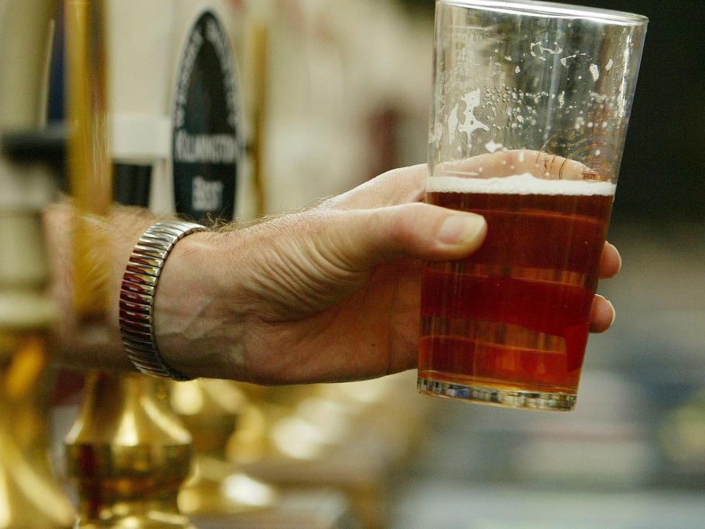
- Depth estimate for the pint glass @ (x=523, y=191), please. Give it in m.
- About 0.689 m.
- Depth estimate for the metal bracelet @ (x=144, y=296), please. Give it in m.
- About 0.783 m.
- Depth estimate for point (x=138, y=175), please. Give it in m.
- About 0.803 m.
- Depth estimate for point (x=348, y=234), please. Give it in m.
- About 0.716 m.
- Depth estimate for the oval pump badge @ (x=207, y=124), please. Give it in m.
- About 0.861 m.
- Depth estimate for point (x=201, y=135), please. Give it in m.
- About 0.855 m.
